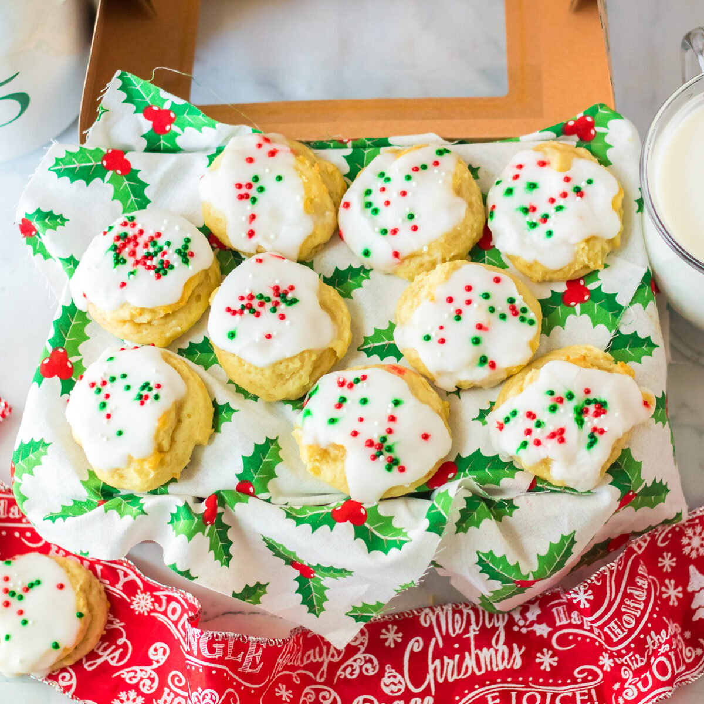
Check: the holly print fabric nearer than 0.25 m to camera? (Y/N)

N

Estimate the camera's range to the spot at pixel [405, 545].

Estimated at 0.455 m.

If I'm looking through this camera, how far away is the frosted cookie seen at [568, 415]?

0.455 m, roughly.

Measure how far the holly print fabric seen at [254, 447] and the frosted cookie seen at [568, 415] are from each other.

Looks like 0.124 m.

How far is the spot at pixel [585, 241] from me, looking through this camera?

About 0.480 m.

